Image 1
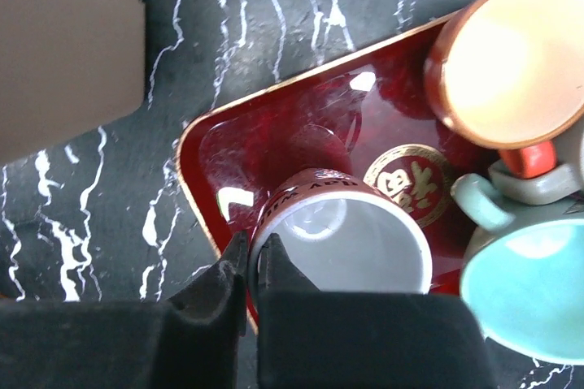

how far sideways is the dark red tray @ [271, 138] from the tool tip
0.6 cm to the right.
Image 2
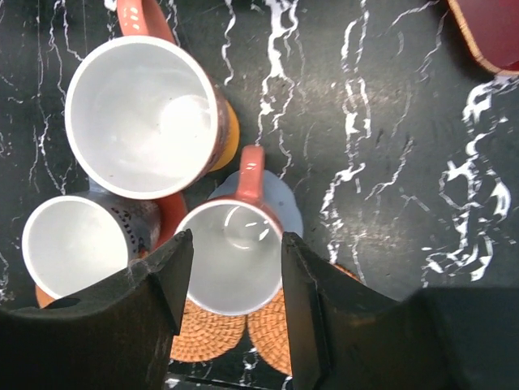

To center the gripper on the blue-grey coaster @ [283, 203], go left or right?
Right.
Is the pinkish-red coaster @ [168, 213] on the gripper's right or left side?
Left.
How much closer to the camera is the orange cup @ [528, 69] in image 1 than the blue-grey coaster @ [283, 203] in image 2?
13.7 cm.
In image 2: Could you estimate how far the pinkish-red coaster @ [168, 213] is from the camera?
29.2 cm.
